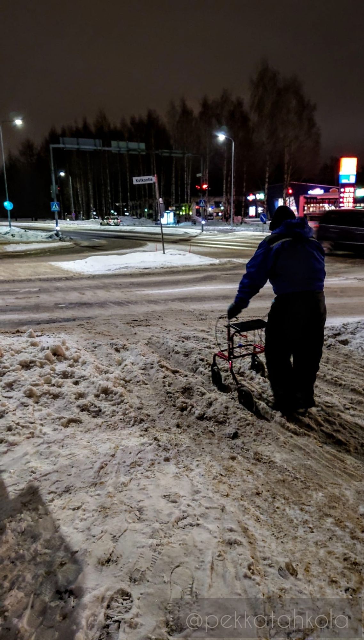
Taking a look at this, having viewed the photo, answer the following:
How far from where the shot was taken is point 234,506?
9.00ft

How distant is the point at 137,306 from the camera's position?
8.77 metres

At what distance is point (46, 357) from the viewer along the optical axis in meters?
4.88

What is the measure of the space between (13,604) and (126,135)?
64.7 metres

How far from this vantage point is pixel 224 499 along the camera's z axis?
9.22 ft

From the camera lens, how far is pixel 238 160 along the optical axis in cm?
4641

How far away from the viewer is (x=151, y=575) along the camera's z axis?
7.19ft

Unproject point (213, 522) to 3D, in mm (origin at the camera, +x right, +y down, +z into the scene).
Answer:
(211, 1342, 2584)

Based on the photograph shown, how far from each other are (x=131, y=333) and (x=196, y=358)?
1.73 m

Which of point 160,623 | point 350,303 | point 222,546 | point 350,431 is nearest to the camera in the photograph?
point 160,623

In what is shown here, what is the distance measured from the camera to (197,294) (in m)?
10.0

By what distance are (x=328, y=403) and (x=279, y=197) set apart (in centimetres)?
3939

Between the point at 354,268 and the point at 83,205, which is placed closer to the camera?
the point at 354,268

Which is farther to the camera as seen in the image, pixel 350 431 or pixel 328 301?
pixel 328 301

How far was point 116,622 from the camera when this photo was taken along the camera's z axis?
1964 mm

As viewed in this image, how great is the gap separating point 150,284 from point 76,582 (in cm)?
970

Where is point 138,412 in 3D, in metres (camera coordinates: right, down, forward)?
(-0.45, 0.96, 4.03)

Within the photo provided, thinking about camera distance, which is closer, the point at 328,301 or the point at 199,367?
the point at 199,367

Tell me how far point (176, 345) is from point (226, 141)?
46420mm

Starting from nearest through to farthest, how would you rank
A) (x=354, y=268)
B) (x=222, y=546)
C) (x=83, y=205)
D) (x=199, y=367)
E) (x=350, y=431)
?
(x=222, y=546) → (x=350, y=431) → (x=199, y=367) → (x=354, y=268) → (x=83, y=205)

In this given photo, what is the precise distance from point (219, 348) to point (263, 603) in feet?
12.3

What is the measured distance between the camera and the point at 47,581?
2.16m

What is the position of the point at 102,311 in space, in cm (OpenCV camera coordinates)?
(-170, -19, 834)
